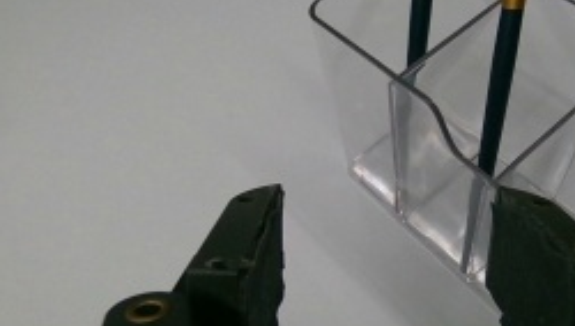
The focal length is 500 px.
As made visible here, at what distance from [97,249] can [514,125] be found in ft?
0.703

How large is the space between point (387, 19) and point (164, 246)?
0.506ft

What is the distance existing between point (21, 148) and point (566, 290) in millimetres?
328

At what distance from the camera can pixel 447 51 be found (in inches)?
6.44

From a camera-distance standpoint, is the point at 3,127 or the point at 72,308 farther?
the point at 3,127

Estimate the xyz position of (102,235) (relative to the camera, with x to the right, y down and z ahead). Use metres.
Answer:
(-0.096, 0.038, 0.272)

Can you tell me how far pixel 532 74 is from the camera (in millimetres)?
186

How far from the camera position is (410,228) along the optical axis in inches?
9.02

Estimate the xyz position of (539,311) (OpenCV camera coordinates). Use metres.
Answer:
(0.041, 0.024, 0.076)

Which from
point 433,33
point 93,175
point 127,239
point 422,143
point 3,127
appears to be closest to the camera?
point 422,143

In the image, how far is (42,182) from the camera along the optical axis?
0.997 ft

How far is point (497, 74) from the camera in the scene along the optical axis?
0.168 metres

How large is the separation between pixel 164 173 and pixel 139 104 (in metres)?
0.060

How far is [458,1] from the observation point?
0.192 metres

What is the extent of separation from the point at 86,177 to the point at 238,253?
24.5cm

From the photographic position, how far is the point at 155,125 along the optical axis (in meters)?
0.307

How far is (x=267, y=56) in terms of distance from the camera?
1.038 ft

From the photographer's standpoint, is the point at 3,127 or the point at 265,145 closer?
the point at 265,145

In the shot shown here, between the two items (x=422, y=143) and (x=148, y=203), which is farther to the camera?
(x=148, y=203)

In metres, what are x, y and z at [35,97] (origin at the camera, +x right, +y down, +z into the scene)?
(-0.164, -0.043, 0.348)

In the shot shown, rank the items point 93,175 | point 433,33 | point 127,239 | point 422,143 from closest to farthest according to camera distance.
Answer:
point 422,143, point 433,33, point 127,239, point 93,175

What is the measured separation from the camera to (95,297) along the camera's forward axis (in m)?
0.253

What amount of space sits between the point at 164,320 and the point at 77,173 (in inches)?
10.10
